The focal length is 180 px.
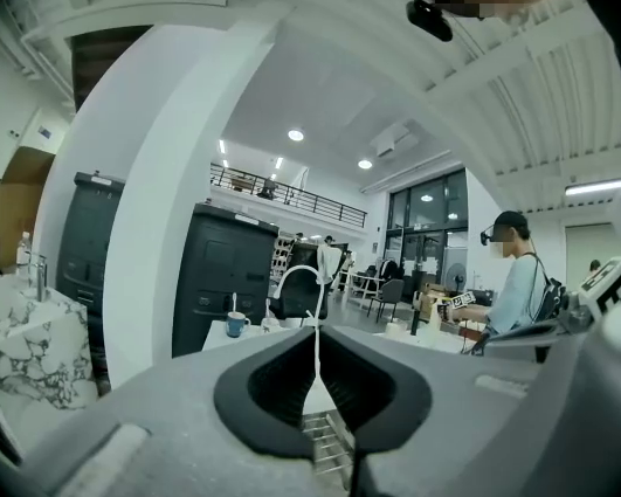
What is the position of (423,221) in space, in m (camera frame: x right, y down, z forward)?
(4.106, -0.950, 5.633)

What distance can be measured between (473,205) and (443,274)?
7.327 feet

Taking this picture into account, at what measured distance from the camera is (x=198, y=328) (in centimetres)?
79.0

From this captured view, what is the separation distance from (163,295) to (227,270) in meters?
0.36

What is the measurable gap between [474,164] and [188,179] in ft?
9.66

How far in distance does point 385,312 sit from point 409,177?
5.22 m

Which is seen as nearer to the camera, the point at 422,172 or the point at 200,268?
the point at 200,268

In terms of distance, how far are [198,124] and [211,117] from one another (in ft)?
0.21

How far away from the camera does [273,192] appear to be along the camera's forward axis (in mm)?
6295

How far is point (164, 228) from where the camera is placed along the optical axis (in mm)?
495

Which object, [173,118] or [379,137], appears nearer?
[173,118]

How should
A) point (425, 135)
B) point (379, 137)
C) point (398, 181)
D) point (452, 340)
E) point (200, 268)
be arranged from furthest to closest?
1. point (398, 181)
2. point (379, 137)
3. point (425, 135)
4. point (452, 340)
5. point (200, 268)

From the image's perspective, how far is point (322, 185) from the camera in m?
6.99

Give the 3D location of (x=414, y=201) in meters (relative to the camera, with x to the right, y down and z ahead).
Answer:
(4.127, -1.840, 6.191)

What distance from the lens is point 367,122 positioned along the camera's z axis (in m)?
4.42

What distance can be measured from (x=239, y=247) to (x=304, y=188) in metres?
6.31

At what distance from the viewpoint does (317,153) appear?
6136 millimetres

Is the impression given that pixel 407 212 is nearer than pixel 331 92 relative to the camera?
No

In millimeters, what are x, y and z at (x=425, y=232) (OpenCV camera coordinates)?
(4025, -549, 5482)

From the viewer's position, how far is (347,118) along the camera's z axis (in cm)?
440.7

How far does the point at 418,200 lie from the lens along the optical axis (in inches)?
237.56

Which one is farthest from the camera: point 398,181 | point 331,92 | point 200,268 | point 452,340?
point 398,181

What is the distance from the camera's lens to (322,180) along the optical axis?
697.1 cm
